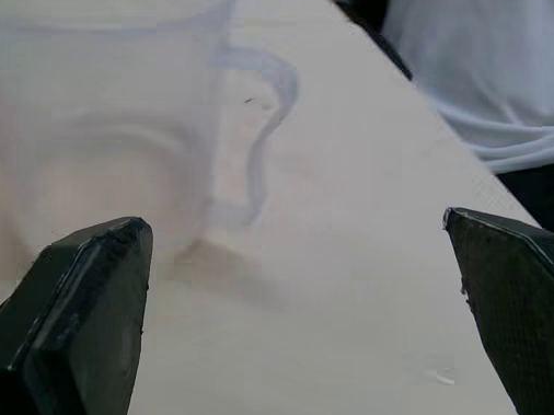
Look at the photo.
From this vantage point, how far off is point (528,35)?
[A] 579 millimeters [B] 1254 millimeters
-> [A]
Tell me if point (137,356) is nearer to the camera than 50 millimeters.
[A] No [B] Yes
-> [A]
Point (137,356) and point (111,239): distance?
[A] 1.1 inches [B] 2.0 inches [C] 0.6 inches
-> [A]
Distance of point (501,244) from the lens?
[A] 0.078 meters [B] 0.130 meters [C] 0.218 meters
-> [A]
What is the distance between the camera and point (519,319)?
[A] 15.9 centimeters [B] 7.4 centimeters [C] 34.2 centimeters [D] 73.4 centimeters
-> [B]
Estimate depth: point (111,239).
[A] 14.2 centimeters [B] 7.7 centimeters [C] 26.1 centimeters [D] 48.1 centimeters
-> [B]
